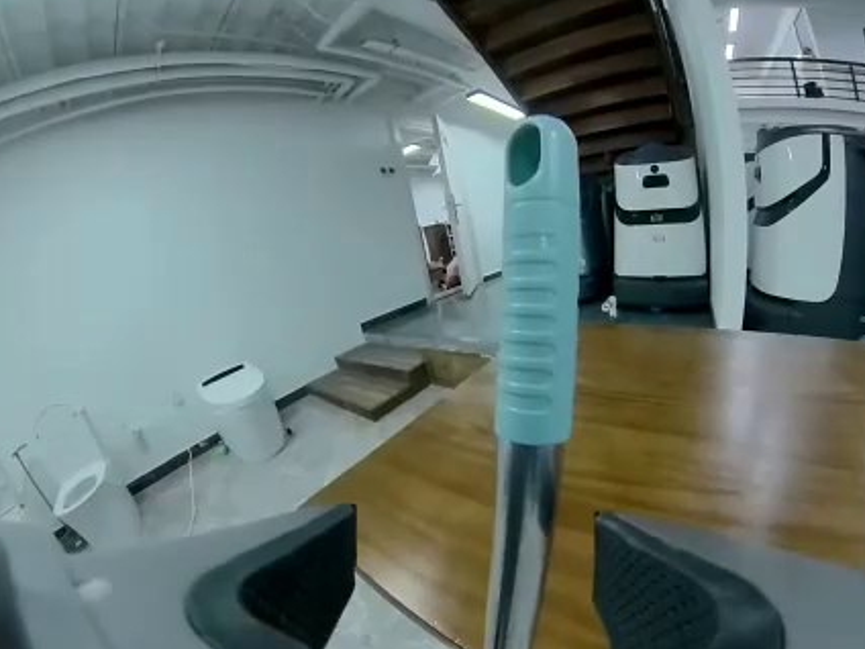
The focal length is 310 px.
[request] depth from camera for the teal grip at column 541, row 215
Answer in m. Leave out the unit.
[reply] 0.075
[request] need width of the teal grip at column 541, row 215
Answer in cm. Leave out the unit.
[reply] 2.0
